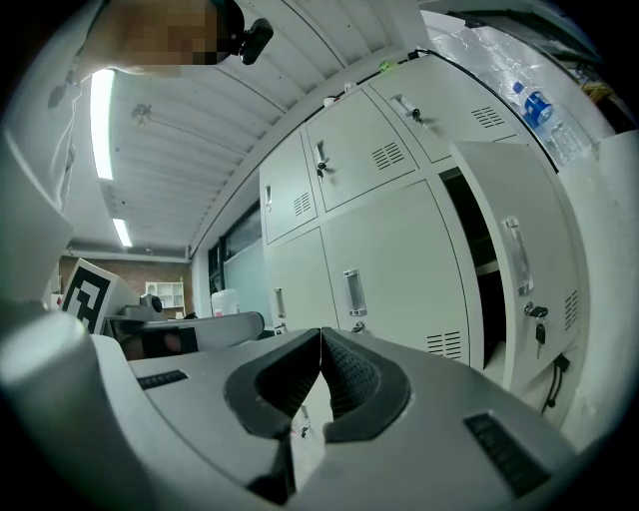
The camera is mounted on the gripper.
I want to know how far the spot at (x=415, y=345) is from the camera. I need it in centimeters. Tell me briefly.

Around 25.0 centimetres.

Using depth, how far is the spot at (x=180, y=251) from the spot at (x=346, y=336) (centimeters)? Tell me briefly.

About 513.6 centimetres, straight-line.

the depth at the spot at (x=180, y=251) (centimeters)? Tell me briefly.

Its depth is about 337.8 centimetres.

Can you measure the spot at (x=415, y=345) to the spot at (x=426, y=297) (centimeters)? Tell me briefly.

Straight line: 10.3 centimetres.

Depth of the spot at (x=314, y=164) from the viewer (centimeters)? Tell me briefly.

Maybe 45.9 centimetres.

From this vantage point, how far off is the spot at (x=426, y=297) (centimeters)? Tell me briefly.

That's 25.0 centimetres.

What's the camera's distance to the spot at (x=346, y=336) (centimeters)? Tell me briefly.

Looks like 9.4 centimetres.

